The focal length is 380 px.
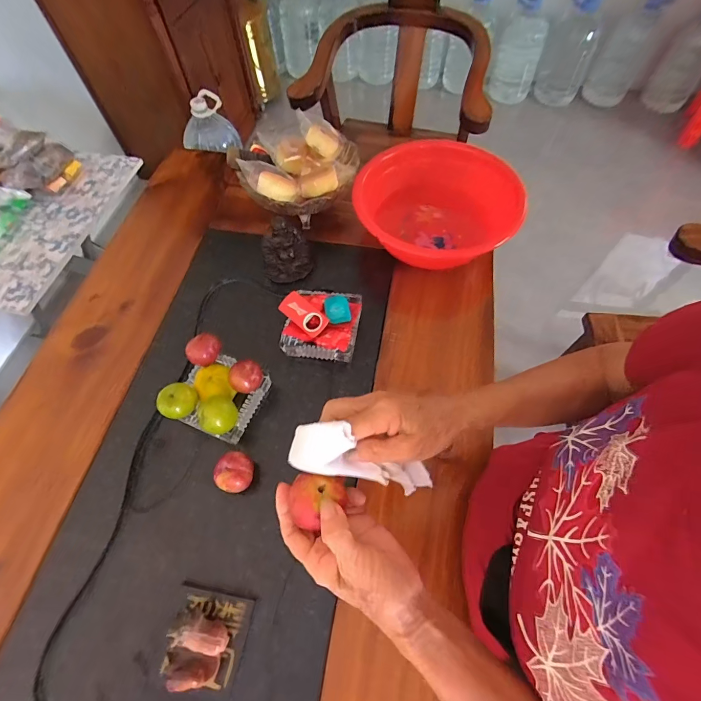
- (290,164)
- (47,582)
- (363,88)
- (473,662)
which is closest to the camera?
(473,662)

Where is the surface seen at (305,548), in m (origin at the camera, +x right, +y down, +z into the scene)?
(-0.037, 0.163, 0.311)

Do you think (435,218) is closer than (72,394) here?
No

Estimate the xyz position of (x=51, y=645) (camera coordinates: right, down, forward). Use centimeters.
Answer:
(-36.8, 36.3, 46.3)

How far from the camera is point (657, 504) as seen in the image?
0.715 ft

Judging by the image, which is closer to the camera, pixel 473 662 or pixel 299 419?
pixel 473 662

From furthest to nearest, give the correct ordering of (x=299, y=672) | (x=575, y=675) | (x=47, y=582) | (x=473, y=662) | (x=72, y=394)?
(x=72, y=394) → (x=47, y=582) → (x=299, y=672) → (x=473, y=662) → (x=575, y=675)

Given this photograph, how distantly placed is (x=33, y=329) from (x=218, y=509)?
1316 millimetres

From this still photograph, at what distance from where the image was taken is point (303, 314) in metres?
0.62

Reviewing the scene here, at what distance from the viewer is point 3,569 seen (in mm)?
496

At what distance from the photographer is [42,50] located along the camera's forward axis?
1.37m

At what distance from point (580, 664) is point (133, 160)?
142.5cm

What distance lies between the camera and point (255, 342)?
2.188ft

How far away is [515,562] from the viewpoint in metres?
0.32

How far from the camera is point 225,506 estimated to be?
539 mm

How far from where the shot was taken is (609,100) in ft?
6.53

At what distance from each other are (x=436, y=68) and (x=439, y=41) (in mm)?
244

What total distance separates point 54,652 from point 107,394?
338mm

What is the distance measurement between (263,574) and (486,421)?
367 mm

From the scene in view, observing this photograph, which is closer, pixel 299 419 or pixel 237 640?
pixel 237 640

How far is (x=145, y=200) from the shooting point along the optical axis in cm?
79.7

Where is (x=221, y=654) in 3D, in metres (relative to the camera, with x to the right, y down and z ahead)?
(-0.153, 0.359, 0.446)

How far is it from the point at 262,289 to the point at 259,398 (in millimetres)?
225
